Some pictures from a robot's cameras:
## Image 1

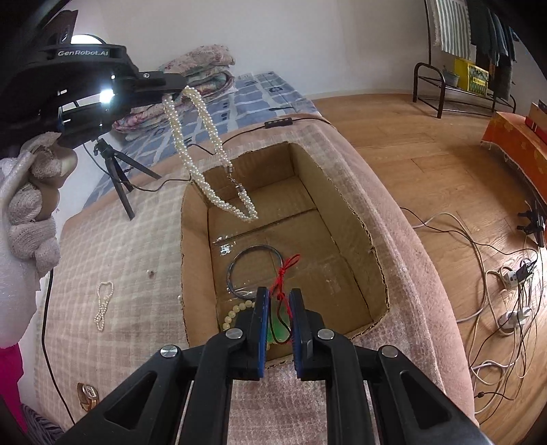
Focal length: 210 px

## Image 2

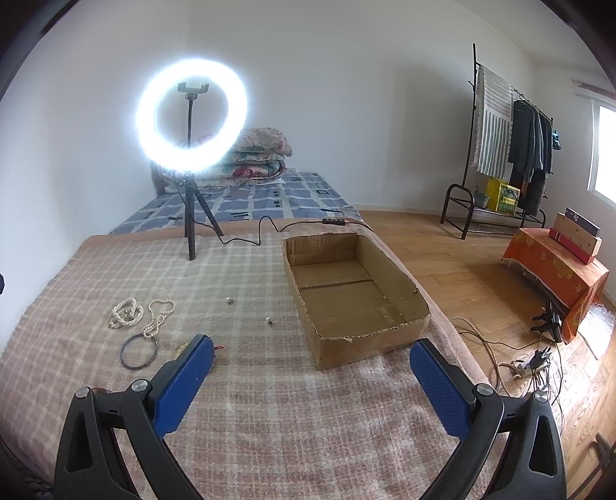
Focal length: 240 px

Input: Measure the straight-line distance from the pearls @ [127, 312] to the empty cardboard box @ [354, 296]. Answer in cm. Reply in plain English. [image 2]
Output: Roughly 42.3 cm in a straight line.
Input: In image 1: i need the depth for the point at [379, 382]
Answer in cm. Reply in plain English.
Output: It's 5.3 cm away.
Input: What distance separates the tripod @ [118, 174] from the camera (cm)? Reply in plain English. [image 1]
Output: The tripod @ [118, 174] sits about 40.0 cm away.
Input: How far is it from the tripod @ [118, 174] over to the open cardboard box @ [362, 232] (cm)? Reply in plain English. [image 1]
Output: 54.2 cm or so.
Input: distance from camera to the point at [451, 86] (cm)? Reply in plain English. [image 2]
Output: 136.1 cm from the camera.
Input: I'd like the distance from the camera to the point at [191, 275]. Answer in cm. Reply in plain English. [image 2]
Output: It's about 45.4 cm away.
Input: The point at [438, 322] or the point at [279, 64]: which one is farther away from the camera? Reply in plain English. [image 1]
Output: The point at [279, 64] lies farther out.
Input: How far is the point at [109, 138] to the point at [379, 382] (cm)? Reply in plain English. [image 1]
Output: Close to 140.7 cm.
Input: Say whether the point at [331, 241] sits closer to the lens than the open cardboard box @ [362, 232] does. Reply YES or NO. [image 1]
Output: NO
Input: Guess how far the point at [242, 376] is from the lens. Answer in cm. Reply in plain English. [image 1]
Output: 6.2 cm.
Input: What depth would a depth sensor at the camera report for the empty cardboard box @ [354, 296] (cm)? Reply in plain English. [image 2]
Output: Around 41.0 cm.
